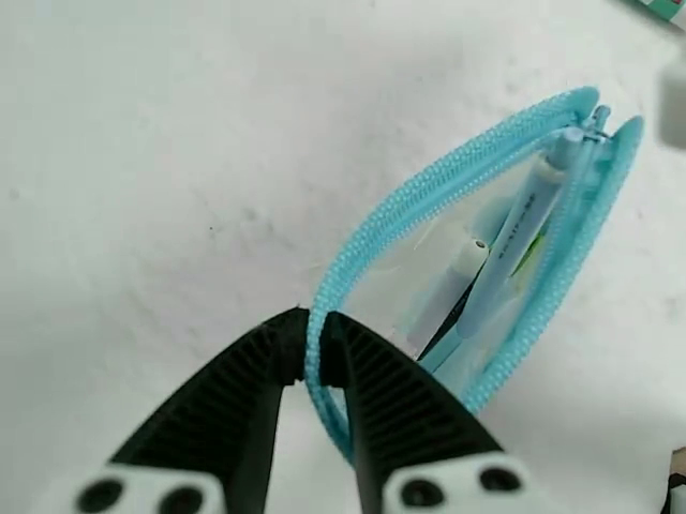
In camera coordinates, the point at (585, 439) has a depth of 0.29m.
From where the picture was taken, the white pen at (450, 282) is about 0.30m away.
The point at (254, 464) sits 0.09m from the camera.
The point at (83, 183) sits 0.33m from the camera.
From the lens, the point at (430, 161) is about 0.32m away.
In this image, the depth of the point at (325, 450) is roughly 0.30m.
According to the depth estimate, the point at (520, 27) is 0.33m from the camera.
